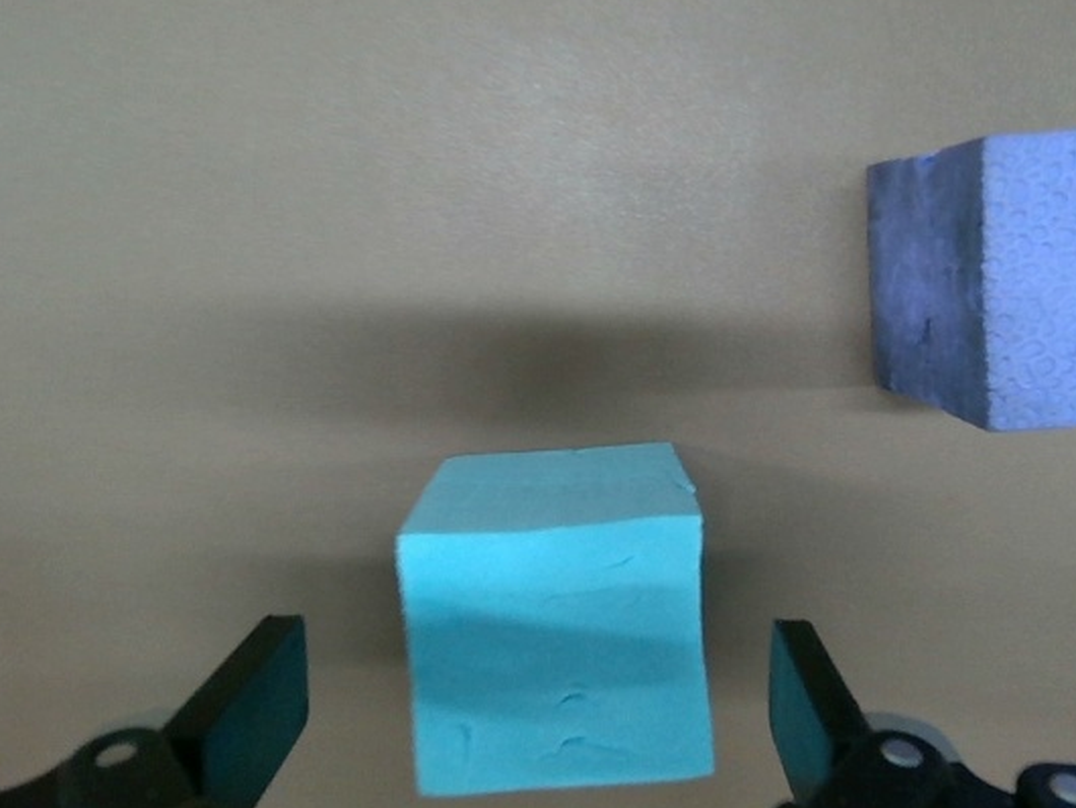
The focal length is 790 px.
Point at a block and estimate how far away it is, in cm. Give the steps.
Pixel: (551, 565)
Edge pixels: (407, 629), (699, 609)
Size in the image = √((699 − 407)² + (629 − 609)²) = 293 px
True size ≈ 5.9 cm
Depth = focal length × true size / size in the image = 790 × 5.9 / 293 = 15.9 cm
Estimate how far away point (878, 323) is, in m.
0.209
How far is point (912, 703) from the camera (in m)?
0.225
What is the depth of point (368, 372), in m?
0.210
